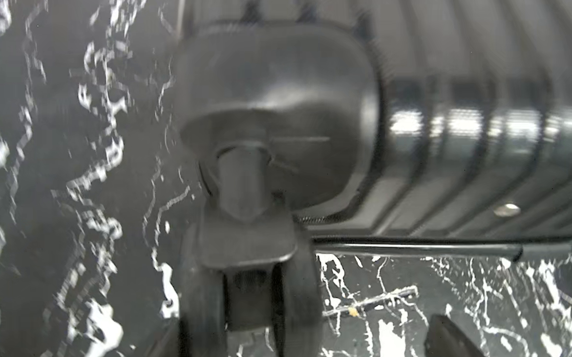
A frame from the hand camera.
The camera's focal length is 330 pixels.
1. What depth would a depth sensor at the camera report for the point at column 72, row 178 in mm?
about 329 mm
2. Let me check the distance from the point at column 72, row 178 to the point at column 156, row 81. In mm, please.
about 122 mm
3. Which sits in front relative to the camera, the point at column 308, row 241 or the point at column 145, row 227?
the point at column 308, row 241
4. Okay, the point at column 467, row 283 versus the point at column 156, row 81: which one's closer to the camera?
the point at column 467, row 283
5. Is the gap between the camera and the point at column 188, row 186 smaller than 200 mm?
no
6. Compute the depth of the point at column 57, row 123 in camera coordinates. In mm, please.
about 348 mm
